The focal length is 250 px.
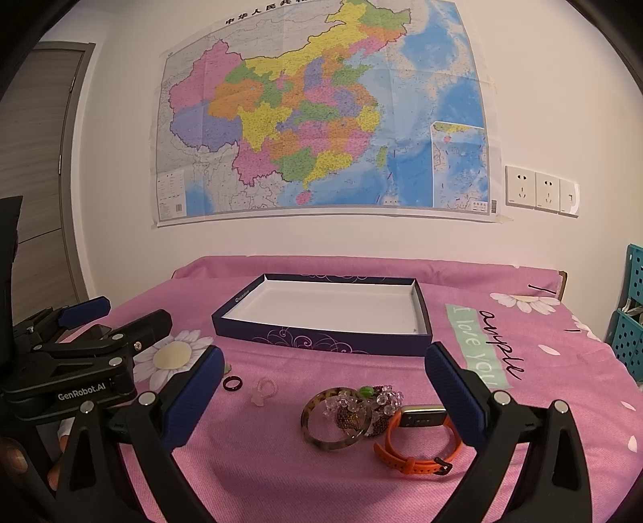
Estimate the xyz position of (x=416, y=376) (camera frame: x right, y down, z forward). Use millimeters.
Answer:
(103, 107, 241)

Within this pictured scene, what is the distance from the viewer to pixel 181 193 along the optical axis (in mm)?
595

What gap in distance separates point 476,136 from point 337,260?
16.64 inches

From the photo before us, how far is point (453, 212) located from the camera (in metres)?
0.46

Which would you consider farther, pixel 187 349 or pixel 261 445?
pixel 187 349

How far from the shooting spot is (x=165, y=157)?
0.57m

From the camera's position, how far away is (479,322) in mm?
318

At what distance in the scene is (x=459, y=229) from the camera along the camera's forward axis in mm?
464

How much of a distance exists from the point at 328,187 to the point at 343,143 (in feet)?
0.34

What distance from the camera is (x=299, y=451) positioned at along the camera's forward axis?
0.16 meters

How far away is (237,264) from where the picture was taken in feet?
1.93

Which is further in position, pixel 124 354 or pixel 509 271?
pixel 509 271

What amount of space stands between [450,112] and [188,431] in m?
0.60

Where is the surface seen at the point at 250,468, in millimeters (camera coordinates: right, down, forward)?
(-57, 149, 145)

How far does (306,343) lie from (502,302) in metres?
0.37

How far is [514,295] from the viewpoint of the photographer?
42.2cm

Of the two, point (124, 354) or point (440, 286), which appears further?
point (440, 286)

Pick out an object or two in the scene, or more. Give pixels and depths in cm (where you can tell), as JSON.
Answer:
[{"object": "pink cloth", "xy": [281, 475], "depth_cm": 14.1}, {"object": "brown bangle", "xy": [336, 421]}, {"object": "orange watch", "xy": [418, 439], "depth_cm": 16.4}]
